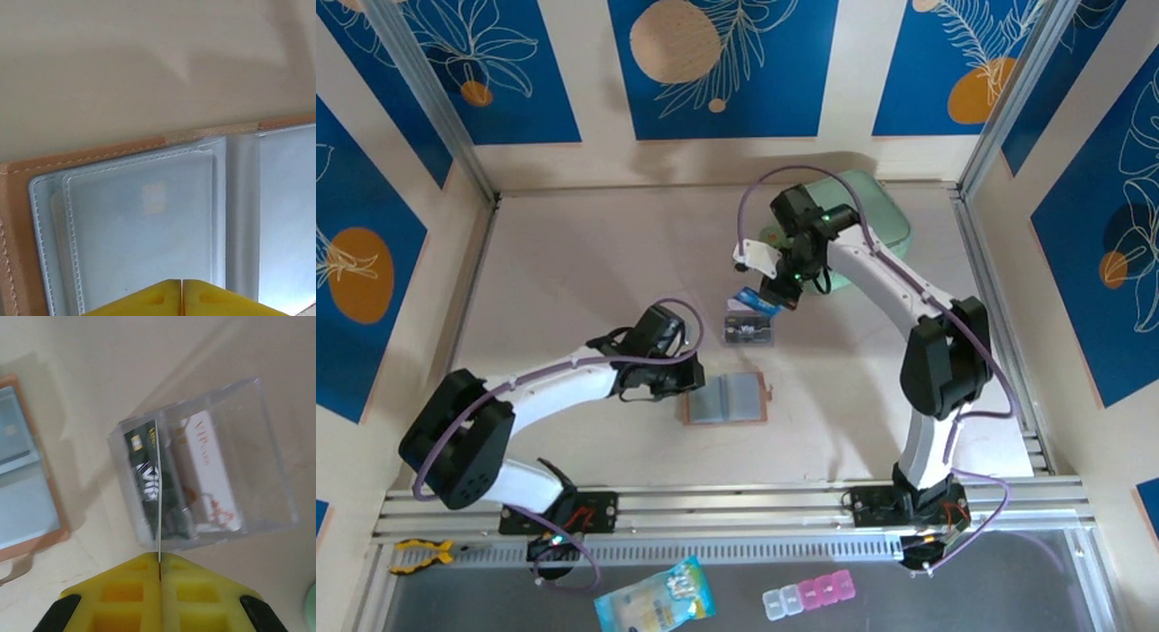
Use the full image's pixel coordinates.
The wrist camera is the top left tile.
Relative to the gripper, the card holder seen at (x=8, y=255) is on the left.
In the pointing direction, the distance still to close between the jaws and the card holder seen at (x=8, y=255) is 1.7 cm.
